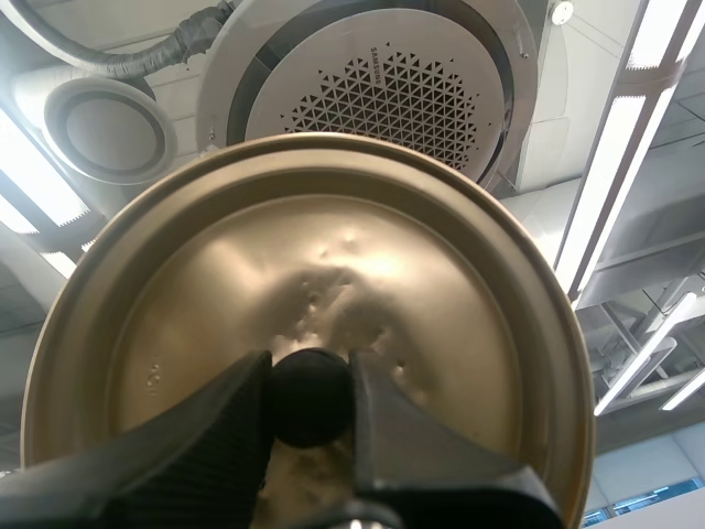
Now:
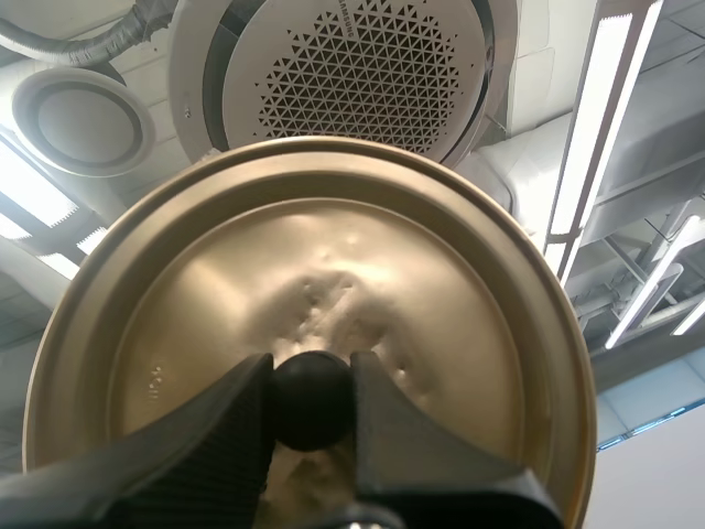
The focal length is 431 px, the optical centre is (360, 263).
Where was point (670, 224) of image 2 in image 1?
[666, 297]
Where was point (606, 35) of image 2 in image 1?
[620, 110]
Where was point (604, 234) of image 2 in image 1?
[601, 299]
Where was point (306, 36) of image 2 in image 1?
[336, 78]
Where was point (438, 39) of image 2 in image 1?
[461, 96]
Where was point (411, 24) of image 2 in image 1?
[436, 80]
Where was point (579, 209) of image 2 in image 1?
[579, 273]
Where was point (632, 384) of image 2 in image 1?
[617, 455]
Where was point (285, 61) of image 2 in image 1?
[313, 98]
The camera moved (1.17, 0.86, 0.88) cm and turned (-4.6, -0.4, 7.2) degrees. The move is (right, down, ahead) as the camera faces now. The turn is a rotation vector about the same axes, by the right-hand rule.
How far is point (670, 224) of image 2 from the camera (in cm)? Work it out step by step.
In image 1: (666, 297)
Lens distortion: small
Corrected for the turn = (666, 297) rotated by (4.6, 0.4, -7.2) degrees = (670, 224)
Shift in x = 670 - 670 = 0 px, too small to triangulate
Estimated depth ≈ 335.2 cm
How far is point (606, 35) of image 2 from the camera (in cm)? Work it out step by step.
In image 1: (620, 110)
Lens distortion: small
Corrected for the turn = (620, 110) rotated by (4.6, 0.4, -7.2) degrees = (609, 36)
Shift in x = 609 - 606 = 3 px, too small to triangulate
Estimated depth ≈ 134.3 cm
